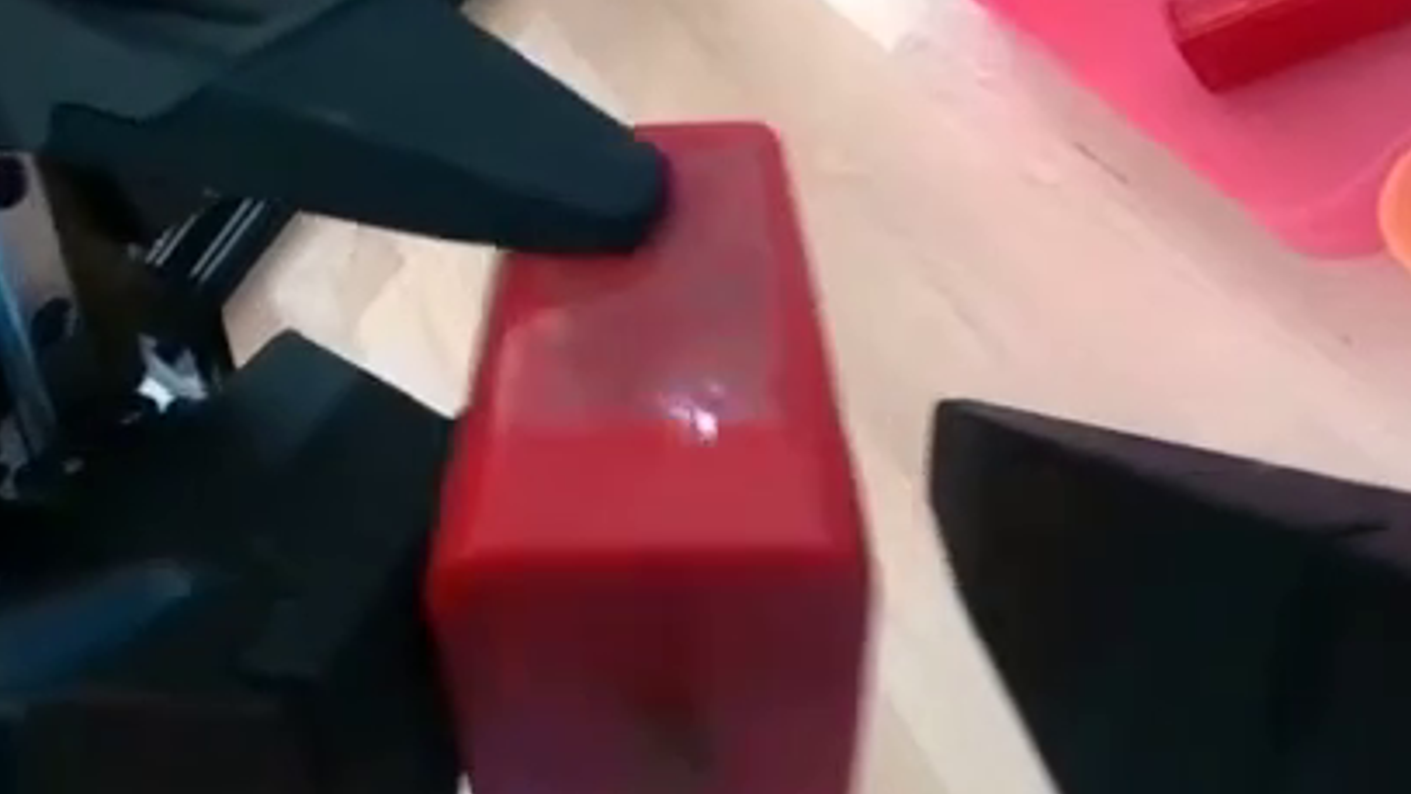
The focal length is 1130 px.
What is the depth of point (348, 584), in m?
0.07
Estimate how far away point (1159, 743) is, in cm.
7.1
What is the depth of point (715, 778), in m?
0.08
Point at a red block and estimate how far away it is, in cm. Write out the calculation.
Location: (646, 580)
Edges: (445, 507), (858, 507)
Span in the image = 858 - 445 = 413 px
True span ≈ 2.7 cm
Distance from the camera = focal length · true span / span in the image = 1130 · 2.7 / 413 = 7.4 cm
